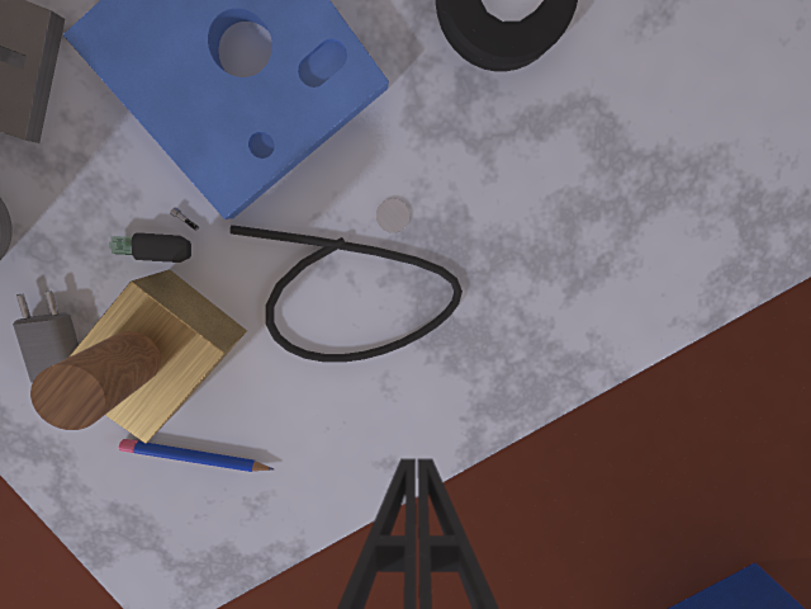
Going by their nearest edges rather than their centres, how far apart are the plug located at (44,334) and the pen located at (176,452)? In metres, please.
0.06 metres
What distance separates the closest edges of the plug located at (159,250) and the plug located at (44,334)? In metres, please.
0.05 metres
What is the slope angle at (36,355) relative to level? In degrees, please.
0 degrees
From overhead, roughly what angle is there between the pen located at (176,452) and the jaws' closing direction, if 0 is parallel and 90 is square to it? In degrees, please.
14 degrees
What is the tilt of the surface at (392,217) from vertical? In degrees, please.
90 degrees
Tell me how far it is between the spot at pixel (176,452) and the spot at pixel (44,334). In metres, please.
0.12 metres
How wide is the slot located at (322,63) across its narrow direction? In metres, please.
0.02 metres
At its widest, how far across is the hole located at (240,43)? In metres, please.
0.04 metres
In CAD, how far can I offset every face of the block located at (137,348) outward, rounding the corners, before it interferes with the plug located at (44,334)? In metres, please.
0.01 metres
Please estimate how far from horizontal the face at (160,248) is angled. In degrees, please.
2 degrees
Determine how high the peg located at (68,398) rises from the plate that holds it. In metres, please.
0.06 metres
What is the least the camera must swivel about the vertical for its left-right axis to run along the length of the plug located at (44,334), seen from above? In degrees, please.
84 degrees
